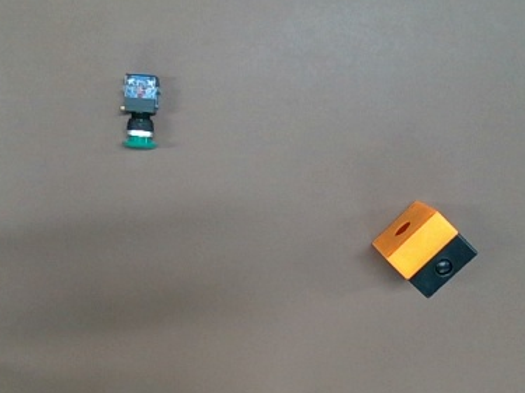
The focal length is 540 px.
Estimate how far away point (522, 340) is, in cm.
66.7
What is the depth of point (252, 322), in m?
0.673
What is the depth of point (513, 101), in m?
0.599
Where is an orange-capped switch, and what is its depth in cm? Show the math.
Position in the image: (423, 245)
Edge pixels: (396, 219), (452, 274)
Size in the image = √((452 - 396)² + (274 - 219)²) = 78 px
Real size ≈ 8.8 cm
Depth = focal length · real size / size in the image = 540 · 8.8 / 78 = 60.9 cm
